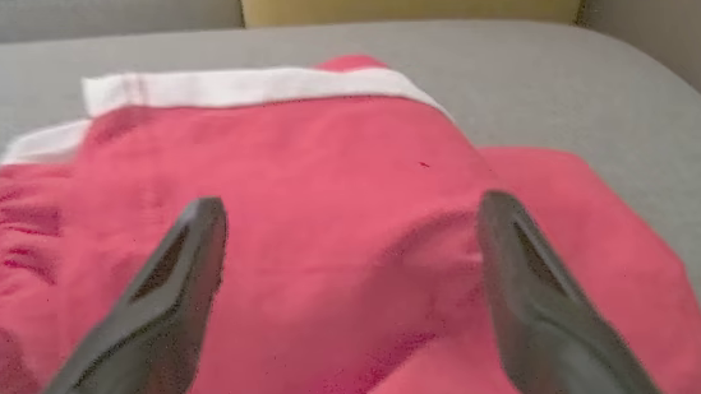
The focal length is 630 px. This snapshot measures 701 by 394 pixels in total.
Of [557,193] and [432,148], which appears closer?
[432,148]

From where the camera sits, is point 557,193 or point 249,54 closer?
point 557,193

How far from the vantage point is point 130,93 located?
7.79 inches

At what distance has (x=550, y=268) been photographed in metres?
0.09

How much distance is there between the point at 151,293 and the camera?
8.8 cm

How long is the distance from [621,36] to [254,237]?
0.48 metres

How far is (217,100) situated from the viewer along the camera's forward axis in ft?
0.67

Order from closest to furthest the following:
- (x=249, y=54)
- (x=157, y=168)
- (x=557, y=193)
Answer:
(x=157, y=168)
(x=557, y=193)
(x=249, y=54)

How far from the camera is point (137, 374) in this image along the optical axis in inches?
3.00

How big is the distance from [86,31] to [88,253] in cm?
43.3

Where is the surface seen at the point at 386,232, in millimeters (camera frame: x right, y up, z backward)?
(9, -9, -167)

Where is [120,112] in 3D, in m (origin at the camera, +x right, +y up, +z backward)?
(-0.072, 0.026, -0.194)

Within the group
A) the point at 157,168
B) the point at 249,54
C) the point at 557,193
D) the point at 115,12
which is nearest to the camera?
the point at 157,168

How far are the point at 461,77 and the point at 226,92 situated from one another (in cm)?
20.8

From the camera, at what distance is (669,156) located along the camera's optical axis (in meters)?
0.34

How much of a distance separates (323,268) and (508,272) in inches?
3.04

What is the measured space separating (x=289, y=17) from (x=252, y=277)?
407mm

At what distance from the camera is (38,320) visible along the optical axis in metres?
0.15

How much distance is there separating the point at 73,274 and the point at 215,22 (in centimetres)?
46.5

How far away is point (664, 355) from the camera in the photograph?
0.20 metres

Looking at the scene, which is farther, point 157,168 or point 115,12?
point 115,12

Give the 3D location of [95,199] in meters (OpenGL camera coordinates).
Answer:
(-0.069, -0.001, -0.168)

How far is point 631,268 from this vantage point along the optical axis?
22.3 centimetres
